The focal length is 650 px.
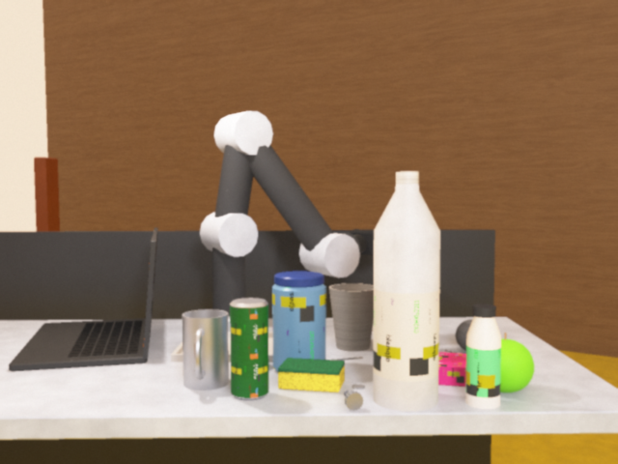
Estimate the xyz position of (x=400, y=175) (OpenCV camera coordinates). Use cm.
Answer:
(12.0, -7.4, 85.9)

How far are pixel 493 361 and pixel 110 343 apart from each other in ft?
2.20

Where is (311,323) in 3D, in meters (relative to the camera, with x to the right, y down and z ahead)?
(0.004, 0.139, 0.994)

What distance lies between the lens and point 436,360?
34.09 inches

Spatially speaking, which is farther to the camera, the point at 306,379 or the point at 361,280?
the point at 361,280

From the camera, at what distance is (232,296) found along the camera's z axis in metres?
1.28

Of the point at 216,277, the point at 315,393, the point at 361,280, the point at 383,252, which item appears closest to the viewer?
the point at 383,252

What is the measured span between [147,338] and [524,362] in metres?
0.59

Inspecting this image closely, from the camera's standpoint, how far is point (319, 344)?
100.5cm

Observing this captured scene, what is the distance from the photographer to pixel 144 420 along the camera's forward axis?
32.90 inches

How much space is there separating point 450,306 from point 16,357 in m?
0.96

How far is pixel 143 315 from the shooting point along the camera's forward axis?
1.55m

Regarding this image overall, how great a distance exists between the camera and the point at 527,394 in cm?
91.3

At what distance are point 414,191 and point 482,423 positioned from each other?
31.3 centimetres

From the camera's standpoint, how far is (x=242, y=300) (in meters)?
0.91

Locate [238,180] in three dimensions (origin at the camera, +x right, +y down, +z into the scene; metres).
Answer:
(-0.138, -0.101, 1.268)

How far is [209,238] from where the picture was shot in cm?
127.9

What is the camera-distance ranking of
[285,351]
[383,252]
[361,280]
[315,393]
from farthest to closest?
[361,280] → [285,351] → [315,393] → [383,252]

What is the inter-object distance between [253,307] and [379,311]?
0.553ft

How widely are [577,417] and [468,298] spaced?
2.367ft

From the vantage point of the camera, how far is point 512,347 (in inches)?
35.58

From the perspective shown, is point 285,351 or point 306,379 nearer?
point 306,379
